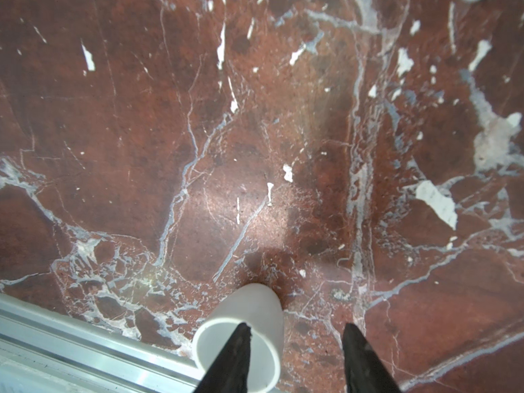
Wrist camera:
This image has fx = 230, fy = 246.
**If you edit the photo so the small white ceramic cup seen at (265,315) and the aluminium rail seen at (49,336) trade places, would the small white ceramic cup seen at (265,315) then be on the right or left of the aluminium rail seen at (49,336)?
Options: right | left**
left

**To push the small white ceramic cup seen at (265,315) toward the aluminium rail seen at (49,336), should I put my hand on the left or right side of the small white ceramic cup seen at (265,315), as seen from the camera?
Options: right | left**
right

